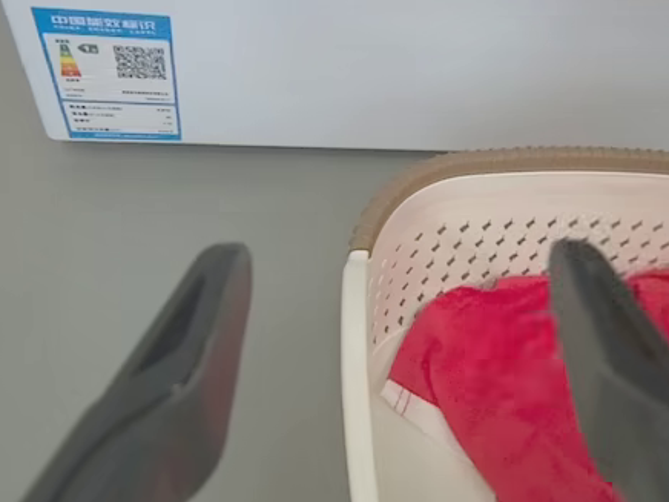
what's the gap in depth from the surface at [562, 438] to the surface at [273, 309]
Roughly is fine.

75 mm.

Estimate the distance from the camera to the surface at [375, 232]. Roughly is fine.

374 mm.

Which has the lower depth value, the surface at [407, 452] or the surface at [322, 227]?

The surface at [407, 452].

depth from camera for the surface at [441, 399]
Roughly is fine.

471 mm.

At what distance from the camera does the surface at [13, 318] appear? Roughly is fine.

500 mm.

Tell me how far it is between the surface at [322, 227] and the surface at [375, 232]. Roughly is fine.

170 mm.

